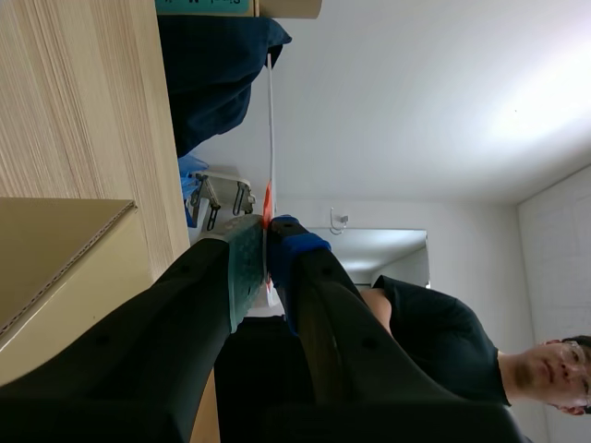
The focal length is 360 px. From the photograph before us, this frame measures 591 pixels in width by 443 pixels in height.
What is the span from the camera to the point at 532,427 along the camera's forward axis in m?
2.258

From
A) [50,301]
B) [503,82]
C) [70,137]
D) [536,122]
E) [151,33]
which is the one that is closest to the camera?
[50,301]

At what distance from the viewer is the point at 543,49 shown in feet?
3.764

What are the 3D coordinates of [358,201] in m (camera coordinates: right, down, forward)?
(0.422, -0.131, 2.656)

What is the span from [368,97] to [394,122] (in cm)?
22.9

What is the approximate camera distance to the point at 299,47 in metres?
1.207

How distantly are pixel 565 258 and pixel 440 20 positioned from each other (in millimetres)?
1742

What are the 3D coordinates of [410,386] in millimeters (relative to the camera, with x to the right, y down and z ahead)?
(18, 27, 58)

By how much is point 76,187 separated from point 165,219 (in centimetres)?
18.8

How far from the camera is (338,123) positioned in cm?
165.1

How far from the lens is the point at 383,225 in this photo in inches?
103.37

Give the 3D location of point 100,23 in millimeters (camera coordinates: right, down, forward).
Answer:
(-176, -172, 312)

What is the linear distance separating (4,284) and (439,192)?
8.261ft

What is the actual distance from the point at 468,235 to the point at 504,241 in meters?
0.252

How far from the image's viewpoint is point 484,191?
2.346 meters

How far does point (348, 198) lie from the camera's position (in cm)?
263.1

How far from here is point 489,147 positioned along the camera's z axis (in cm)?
178.2

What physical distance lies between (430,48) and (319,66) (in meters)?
0.381

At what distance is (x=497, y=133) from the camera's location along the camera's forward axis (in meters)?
1.653

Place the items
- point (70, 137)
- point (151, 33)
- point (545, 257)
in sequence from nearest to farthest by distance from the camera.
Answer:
point (70, 137), point (151, 33), point (545, 257)

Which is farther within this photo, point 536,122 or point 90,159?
point 536,122

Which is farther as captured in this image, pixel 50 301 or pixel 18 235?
pixel 18 235

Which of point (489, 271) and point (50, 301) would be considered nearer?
point (50, 301)
